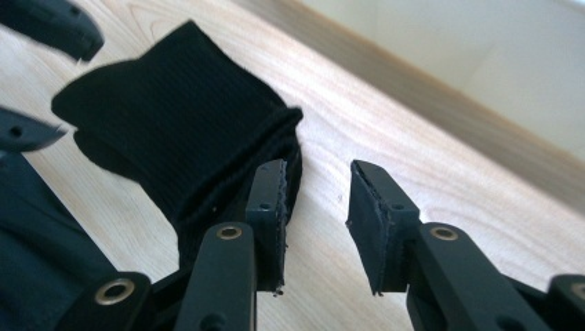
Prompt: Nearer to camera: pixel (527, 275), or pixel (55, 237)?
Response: pixel (527, 275)

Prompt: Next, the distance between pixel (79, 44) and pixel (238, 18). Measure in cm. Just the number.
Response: 11.7

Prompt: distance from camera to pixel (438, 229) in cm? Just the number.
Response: 7.1

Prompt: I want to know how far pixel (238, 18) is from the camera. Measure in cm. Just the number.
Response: 20.9

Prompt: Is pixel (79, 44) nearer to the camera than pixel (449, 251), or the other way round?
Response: pixel (449, 251)

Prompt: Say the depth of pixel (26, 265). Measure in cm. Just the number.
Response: 24.2

